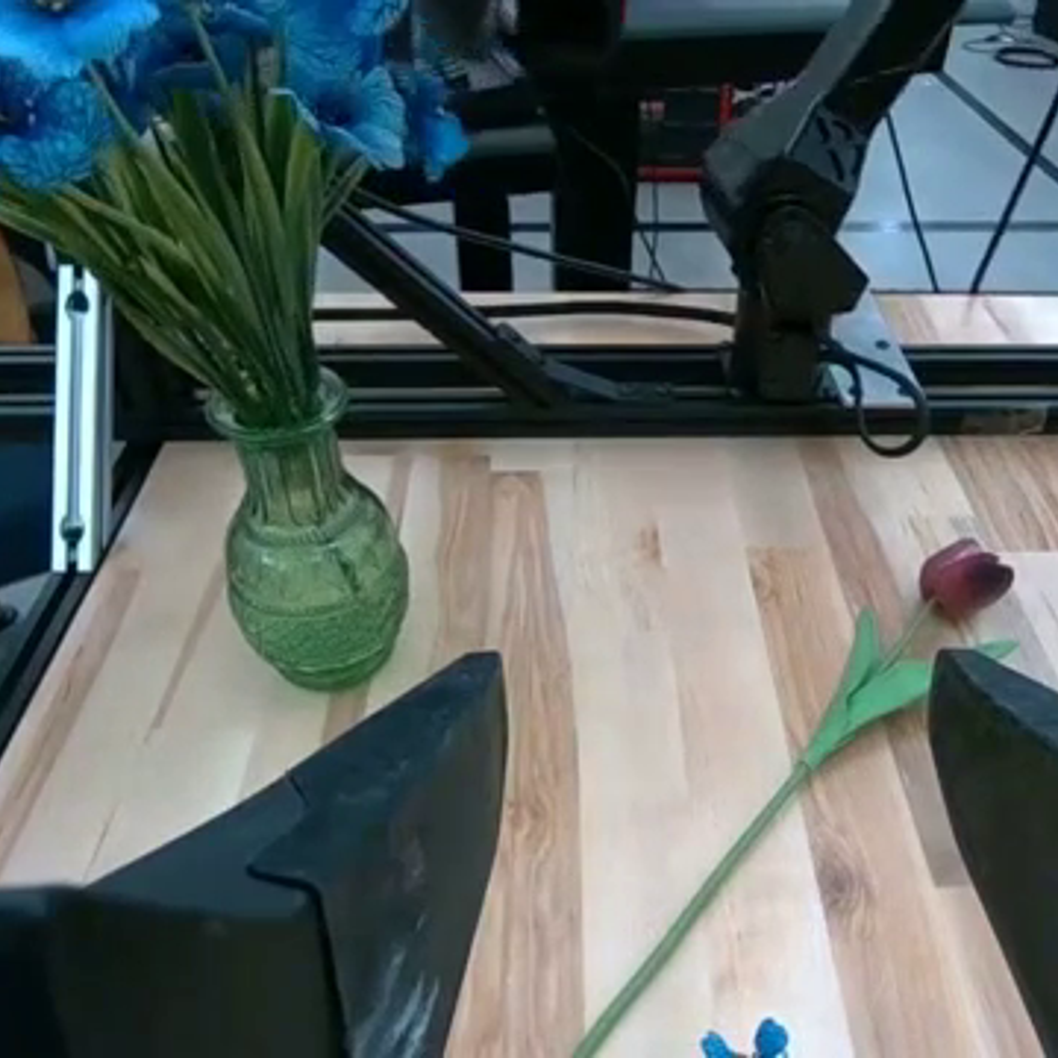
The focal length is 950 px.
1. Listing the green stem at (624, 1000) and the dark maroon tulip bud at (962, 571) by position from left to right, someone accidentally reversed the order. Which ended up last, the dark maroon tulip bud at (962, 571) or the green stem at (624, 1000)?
The green stem
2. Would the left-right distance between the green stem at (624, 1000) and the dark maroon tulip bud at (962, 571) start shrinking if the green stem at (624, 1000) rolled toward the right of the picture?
Yes
